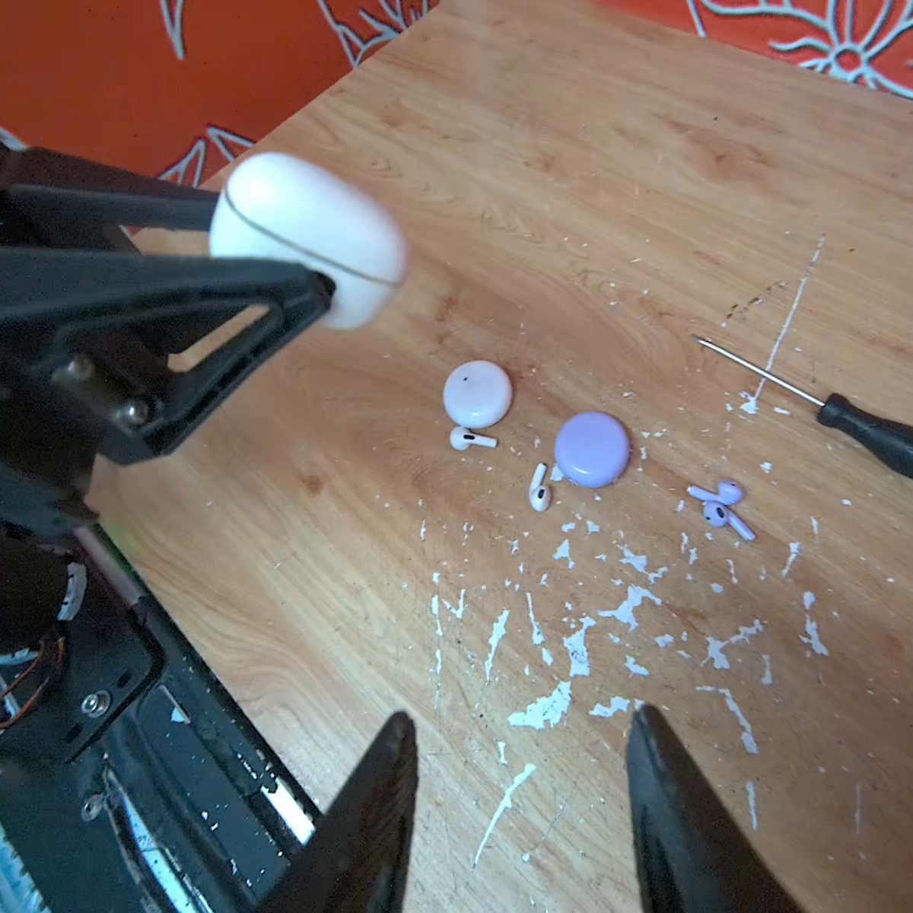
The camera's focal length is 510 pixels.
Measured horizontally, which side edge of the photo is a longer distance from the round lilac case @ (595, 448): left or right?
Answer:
Left
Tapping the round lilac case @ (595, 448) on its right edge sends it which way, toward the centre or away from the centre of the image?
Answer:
Toward the centre
